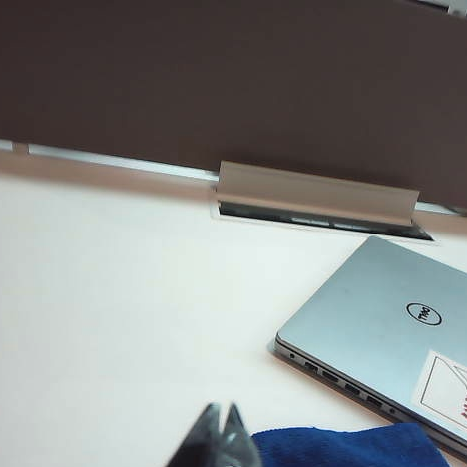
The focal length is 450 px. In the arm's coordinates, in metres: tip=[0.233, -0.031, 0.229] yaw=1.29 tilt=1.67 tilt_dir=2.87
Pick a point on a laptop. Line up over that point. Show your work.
Laptop: at (413, 336)
Spot straight below the gripper: below the picture
Gap right in the picture: about 0.200 m
Gap up in the picture: about 0.330 m
Picture right, in the arm's axes = (cos(yaw), sin(yaw)) = (cos(1.29), sin(1.29)) = (0.277, 0.961)
Picture up, in the arm's axes = (-sin(yaw), cos(yaw)) = (-0.961, 0.277)
Move = gap right * picture right + gap up * picture up = 0.200 * (0.277, 0.961) + 0.330 * (-0.961, 0.277) = (-0.262, 0.284) m
New position = tip + move = (0.233, -0.031) + (-0.262, 0.284) = (-0.029, 0.253) m
Distance to move = sqrt((-0.262)^2 + 0.284^2) = 0.386 m
Lined up before the move (within 0.02 m)? 0.386 >= 0.02, so no
